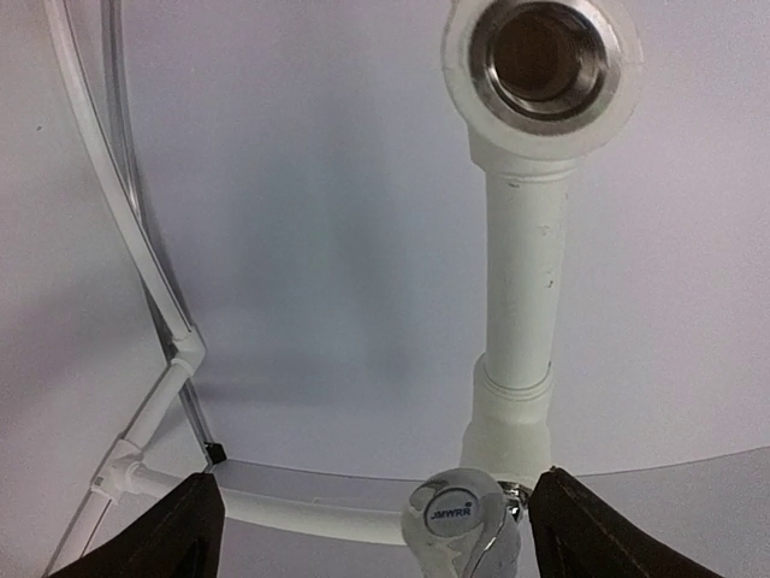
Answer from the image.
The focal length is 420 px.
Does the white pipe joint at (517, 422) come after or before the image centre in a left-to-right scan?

after

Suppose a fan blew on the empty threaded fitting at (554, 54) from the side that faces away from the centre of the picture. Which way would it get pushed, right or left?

left

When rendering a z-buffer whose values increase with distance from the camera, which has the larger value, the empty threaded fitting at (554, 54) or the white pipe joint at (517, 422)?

the white pipe joint

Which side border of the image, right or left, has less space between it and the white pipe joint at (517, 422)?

right

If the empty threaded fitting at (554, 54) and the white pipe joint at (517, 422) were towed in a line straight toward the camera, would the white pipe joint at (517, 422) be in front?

no

